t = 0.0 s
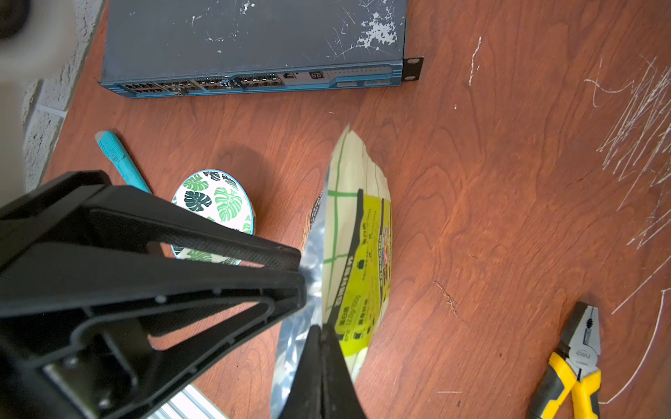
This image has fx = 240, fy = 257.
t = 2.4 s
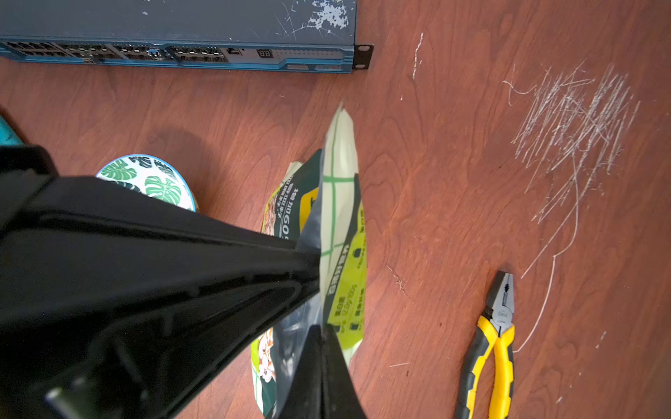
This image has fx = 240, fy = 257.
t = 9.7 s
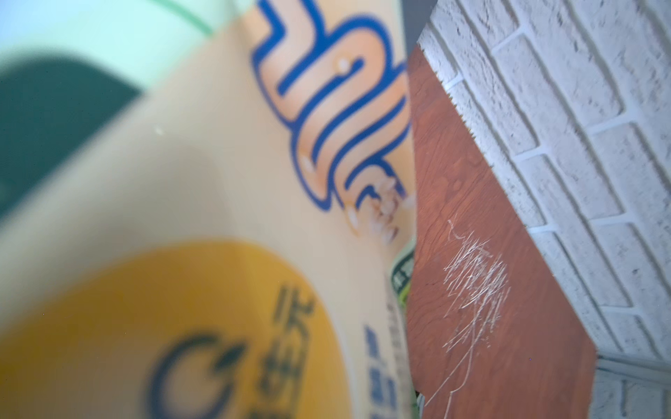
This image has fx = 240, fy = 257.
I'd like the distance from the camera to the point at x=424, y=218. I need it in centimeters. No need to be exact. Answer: The depth is 32 cm.
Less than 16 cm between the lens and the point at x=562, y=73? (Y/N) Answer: N.
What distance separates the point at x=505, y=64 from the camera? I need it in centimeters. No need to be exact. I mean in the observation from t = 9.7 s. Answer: It's 37 cm away.
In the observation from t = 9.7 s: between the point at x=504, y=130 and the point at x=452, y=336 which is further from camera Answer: The point at x=504, y=130 is the more distant one.
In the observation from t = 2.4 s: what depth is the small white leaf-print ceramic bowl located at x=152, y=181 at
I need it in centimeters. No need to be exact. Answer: I'd estimate 27 cm.
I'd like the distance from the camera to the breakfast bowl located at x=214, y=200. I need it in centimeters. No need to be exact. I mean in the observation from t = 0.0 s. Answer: 33 cm or so.
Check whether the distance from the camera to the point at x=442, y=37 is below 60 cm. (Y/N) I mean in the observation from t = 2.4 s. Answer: Y.
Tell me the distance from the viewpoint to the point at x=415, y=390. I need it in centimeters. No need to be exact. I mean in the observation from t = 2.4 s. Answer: Maybe 28 cm.
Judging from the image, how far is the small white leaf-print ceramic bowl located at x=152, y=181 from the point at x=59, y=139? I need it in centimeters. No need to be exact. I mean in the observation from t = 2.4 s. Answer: Somewhere around 17 cm.
